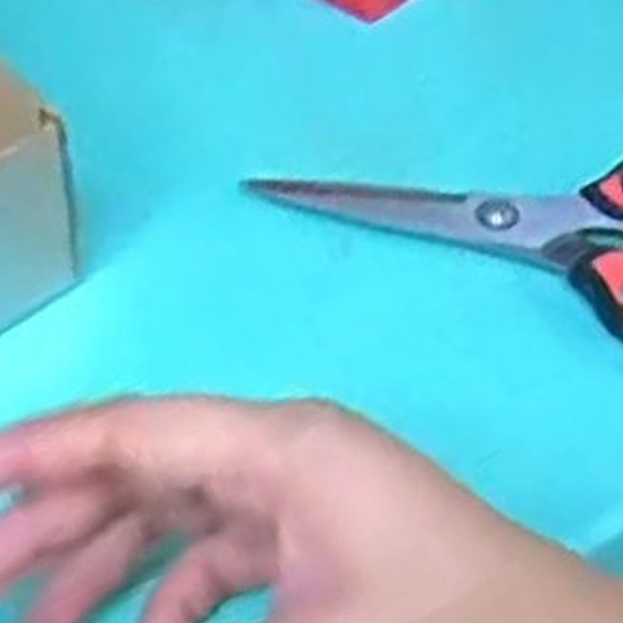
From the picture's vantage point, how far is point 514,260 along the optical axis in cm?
43.6

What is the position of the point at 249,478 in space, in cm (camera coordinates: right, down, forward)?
(-1.3, 3.5, 28.5)

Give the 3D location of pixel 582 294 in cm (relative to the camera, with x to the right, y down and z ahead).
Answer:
(8.7, -0.5, 42.6)

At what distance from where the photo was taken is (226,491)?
0.287 m

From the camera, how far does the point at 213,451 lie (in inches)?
11.33

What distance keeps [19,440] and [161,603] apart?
0.208ft

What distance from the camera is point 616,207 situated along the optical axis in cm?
44.3

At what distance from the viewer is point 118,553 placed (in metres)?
0.327

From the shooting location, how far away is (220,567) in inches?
13.30

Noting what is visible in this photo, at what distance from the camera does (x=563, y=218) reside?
439mm

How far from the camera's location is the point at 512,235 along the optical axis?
436 mm

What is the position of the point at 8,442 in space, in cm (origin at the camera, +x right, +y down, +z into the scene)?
(-6.6, 2.8, 29.3)

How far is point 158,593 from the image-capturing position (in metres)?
0.332
